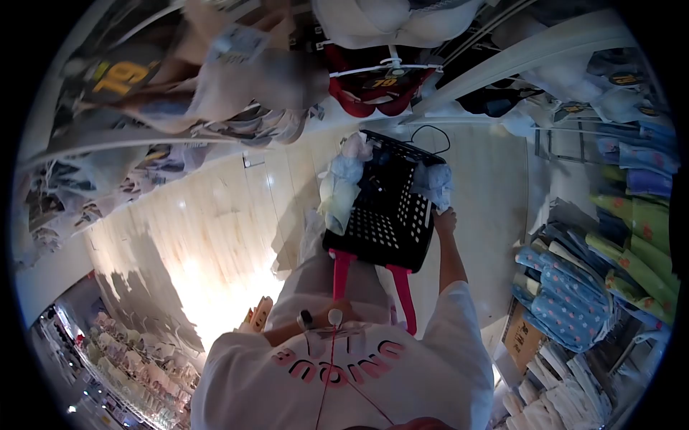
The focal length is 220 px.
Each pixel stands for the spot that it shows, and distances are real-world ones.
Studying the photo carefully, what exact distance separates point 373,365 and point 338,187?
0.584 m

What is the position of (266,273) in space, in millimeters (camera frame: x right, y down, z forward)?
(-583, 359, 1464)

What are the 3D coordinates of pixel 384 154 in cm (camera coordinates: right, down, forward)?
(19.3, -37.2, 115.6)

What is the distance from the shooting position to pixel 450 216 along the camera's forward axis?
664 millimetres

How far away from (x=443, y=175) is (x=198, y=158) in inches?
34.08

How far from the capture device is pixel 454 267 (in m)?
0.503

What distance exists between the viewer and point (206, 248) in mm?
1373

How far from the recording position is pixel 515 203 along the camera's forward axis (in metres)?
1.313

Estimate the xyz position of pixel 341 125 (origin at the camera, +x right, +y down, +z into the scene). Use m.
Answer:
(-0.031, -0.404, 0.853)

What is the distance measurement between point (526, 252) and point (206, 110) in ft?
5.854

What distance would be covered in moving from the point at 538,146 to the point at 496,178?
426 mm

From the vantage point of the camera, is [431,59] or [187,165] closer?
[431,59]

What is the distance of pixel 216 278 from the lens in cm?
146.3

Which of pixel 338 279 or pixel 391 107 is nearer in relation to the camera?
pixel 391 107

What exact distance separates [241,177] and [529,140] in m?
1.994

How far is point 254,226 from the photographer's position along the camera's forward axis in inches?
52.94

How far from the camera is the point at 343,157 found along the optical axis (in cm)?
77.1

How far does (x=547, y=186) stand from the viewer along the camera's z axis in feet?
3.679

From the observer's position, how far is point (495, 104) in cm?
51.7

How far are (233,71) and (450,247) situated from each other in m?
0.598
